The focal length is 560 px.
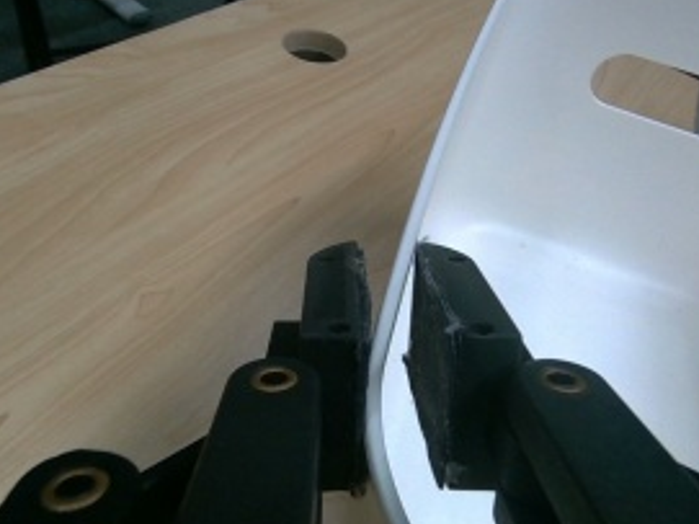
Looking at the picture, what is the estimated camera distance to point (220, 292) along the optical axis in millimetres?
264

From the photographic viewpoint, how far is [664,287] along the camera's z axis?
27.2 cm

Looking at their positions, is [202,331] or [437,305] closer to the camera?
[437,305]

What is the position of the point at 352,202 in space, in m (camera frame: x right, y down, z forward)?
(0.001, -0.034, 0.321)

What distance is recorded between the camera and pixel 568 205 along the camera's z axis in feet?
0.890

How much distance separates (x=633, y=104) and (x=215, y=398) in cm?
39.1

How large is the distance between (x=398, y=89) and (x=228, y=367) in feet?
0.845

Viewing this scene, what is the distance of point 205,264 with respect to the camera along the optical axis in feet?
0.899

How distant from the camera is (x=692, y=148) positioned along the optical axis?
0.804 feet

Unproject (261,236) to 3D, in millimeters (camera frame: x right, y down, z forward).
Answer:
(-46, -13, 292)

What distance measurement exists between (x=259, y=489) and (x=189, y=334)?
0.204 m

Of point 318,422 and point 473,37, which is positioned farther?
point 473,37

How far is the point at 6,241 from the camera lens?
263 mm

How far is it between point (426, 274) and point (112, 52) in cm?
36.7

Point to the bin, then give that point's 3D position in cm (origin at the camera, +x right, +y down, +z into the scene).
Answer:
[692,223], at (15.5, -1.7, 25.8)

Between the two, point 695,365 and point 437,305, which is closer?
point 437,305

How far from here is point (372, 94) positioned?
1.311 ft

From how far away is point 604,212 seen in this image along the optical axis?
10.60 inches
